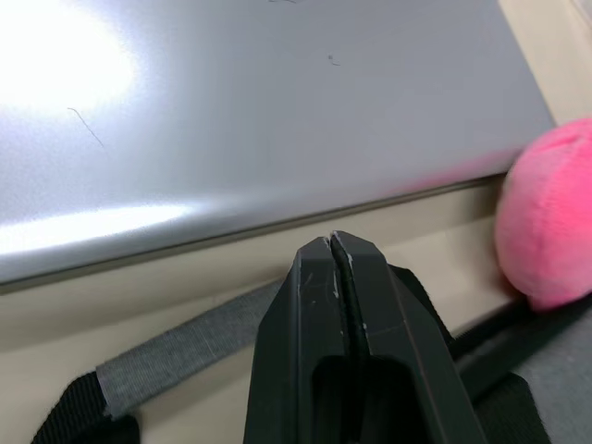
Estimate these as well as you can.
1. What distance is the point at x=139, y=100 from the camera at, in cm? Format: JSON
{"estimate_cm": 11.7}
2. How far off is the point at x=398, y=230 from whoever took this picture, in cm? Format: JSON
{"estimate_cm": 15.9}
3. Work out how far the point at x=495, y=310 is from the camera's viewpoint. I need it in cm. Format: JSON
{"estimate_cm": 16.7}
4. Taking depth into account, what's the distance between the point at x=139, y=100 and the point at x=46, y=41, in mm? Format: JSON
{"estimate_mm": 31}
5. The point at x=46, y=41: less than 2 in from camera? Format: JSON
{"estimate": false}
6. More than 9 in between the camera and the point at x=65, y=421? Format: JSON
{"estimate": false}
